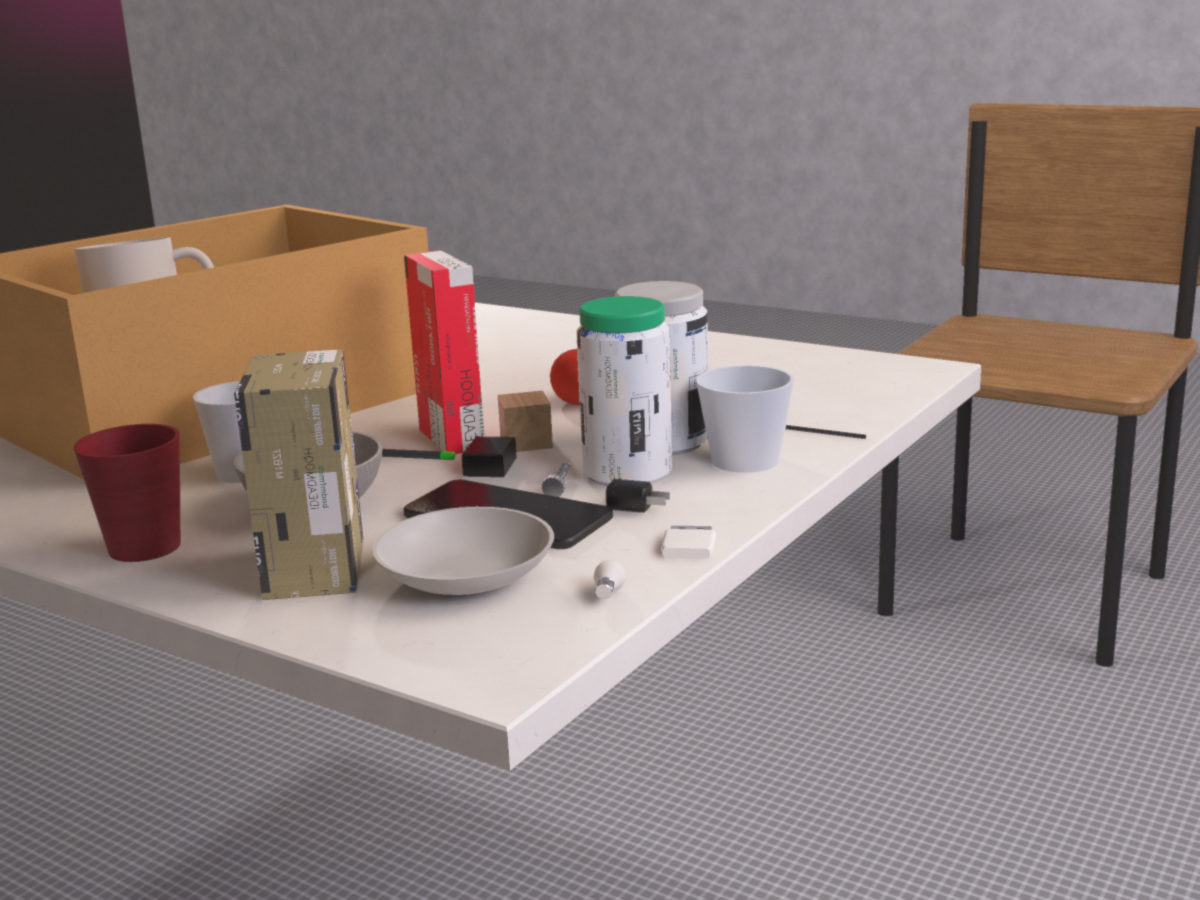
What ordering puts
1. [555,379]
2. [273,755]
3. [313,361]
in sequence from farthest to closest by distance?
[273,755]
[555,379]
[313,361]

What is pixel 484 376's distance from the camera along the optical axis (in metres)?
1.477

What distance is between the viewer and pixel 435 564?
1005mm

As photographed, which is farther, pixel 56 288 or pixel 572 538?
pixel 56 288

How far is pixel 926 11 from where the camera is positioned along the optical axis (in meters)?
4.013

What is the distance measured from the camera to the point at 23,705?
224.9 cm

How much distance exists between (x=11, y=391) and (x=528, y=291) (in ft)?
12.207

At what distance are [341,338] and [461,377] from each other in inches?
7.25

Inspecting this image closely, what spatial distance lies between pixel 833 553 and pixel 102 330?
1.787 m

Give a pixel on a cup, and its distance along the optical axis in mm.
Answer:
(745,416), 1143 mm

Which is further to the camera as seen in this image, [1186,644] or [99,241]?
[1186,644]

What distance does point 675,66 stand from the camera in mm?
4518

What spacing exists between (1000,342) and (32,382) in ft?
5.518

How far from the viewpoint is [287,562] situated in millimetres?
960

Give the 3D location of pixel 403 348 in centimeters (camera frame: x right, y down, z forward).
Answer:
(-20.2, -10.5, 140.1)

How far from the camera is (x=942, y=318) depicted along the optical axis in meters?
4.275

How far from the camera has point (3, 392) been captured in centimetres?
130.6

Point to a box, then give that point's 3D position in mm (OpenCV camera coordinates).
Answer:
(300, 473), at (-207, 16, 939)

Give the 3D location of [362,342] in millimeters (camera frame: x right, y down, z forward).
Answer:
(-238, -108, 1363)
